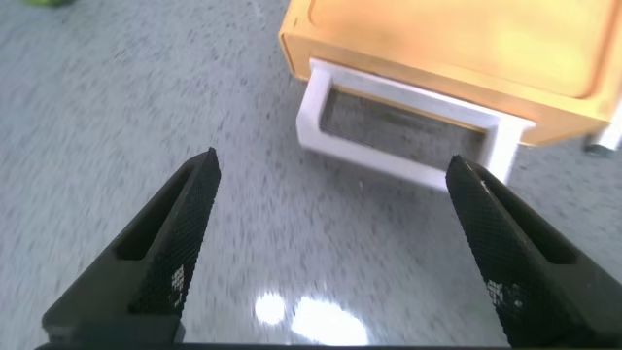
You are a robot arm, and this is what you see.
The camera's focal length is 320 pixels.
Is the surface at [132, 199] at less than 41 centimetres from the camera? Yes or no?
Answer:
yes
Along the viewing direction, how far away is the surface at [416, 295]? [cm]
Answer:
24.6 centimetres.
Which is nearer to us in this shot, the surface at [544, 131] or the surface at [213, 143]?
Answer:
It's the surface at [544, 131].
